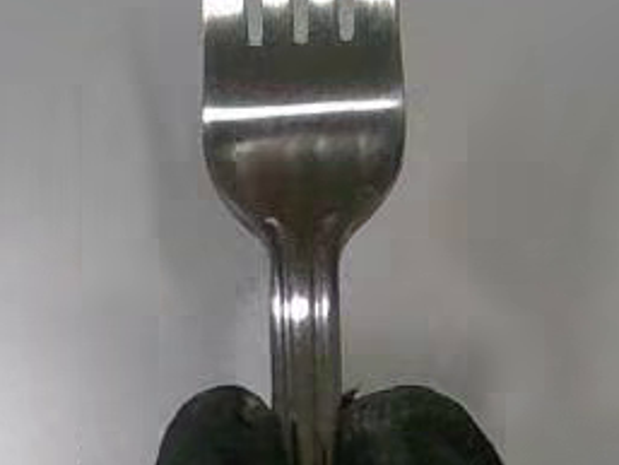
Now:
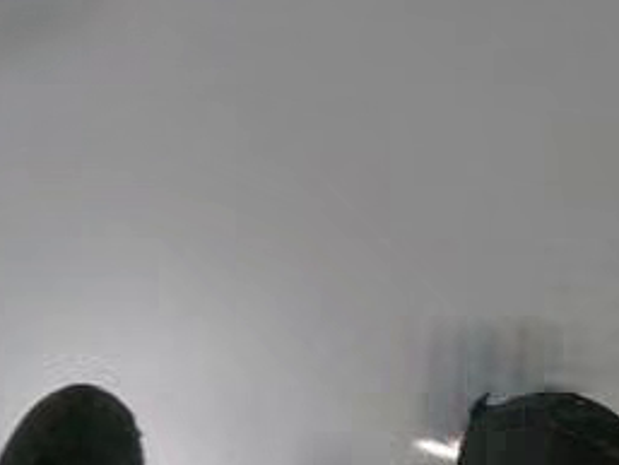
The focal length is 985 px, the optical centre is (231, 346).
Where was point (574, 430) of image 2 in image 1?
on the gripper
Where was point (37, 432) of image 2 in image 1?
on the gripper
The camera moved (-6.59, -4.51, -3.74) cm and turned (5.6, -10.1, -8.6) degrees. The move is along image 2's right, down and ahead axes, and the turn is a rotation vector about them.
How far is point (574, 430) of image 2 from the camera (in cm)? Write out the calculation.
Match in image 1: it moves with the camera, so can't triangulate
Estimated depth ≈ 8.6 cm
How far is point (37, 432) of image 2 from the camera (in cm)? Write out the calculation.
Match in image 1: it moves with the camera, so can't triangulate
Estimated depth ≈ 9.1 cm
